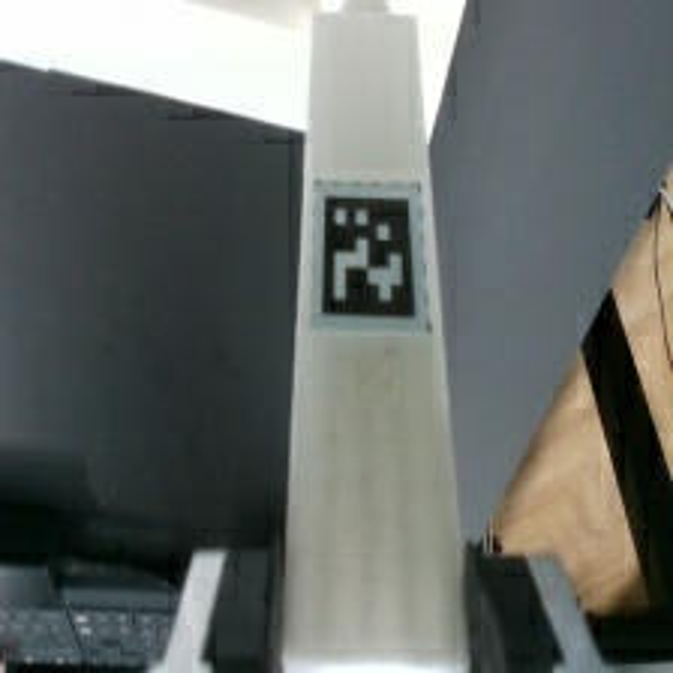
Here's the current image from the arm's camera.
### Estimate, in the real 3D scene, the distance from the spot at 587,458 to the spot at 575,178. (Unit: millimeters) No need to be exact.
1849 mm

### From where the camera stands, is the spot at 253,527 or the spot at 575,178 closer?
the spot at 575,178

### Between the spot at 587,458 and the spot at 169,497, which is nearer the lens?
the spot at 169,497

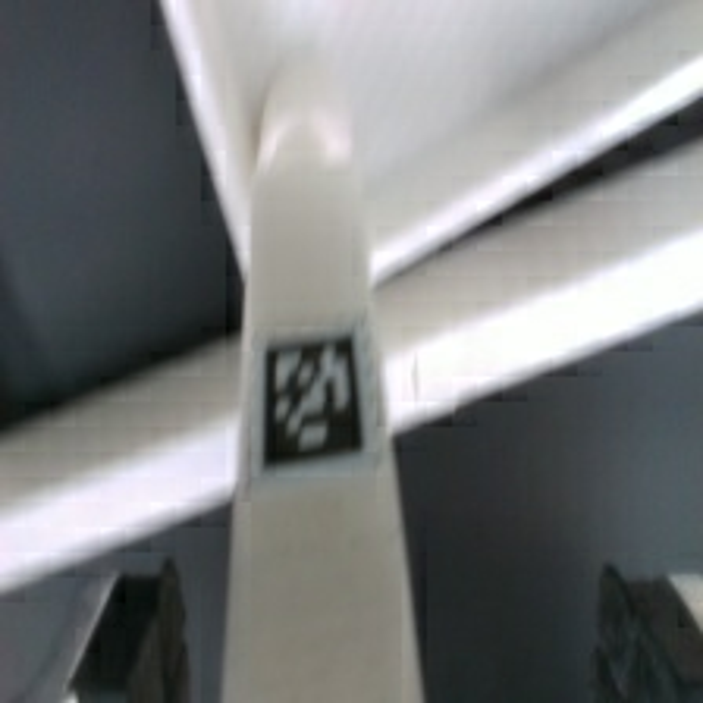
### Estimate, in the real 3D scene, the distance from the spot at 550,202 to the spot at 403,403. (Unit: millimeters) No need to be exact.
80 mm

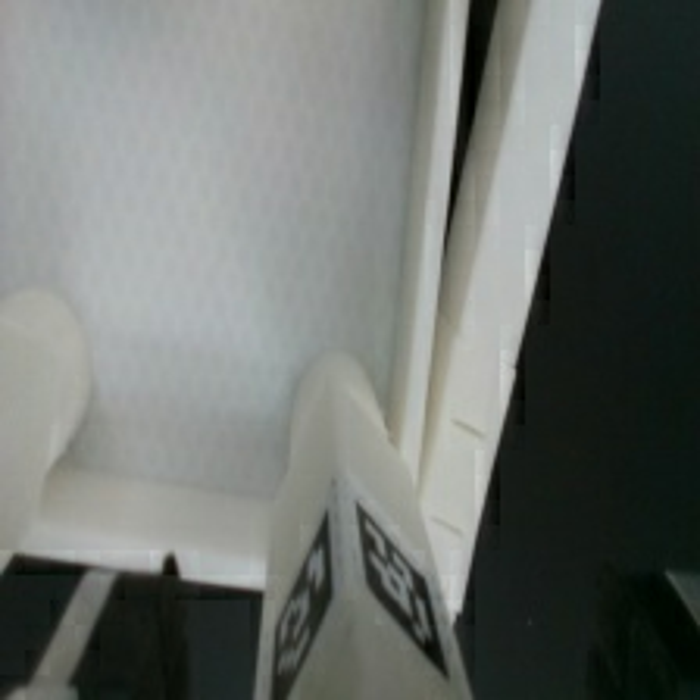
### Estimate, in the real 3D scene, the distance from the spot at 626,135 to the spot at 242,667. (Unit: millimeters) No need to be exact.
185 mm

